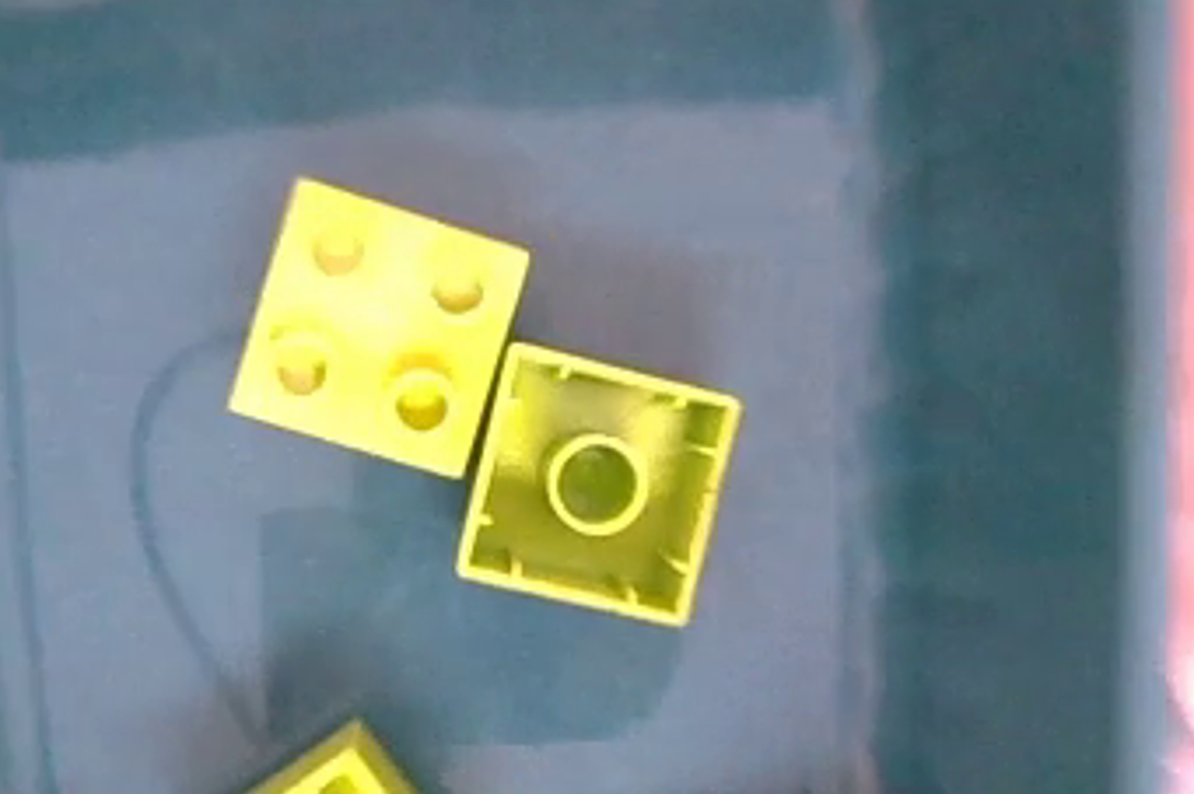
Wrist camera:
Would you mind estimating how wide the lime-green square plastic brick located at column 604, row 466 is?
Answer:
3 cm
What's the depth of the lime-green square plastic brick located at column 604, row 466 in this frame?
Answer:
19 cm
